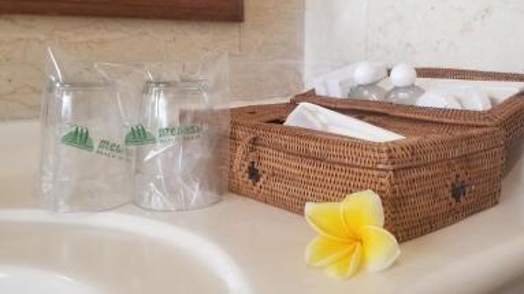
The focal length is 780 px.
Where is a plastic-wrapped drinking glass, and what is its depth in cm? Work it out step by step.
Pixel: (174, 148)
Edge pixels: (174, 82), (175, 209)
Size in pixels = sqrt((175 - 174)^2 + (209 - 82)^2) = 127 px
Real size ≈ 10.3 cm
Distance = focal length * real size / size in pixels = 780 * 10.3 / 127 = 63.3 cm
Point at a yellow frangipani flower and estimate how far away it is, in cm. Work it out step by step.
Pixel: (350, 235)
Edge pixels: (307, 220), (398, 246)
Size in pixels = sqrt((398 - 307)^2 + (246 - 220)^2) = 95 px
Real size ≈ 6.3 cm
Distance = focal length * real size / size in pixels = 780 * 6.3 / 95 = 51.7 cm
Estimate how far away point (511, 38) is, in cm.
72.5
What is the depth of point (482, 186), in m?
0.624
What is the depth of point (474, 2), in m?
0.749
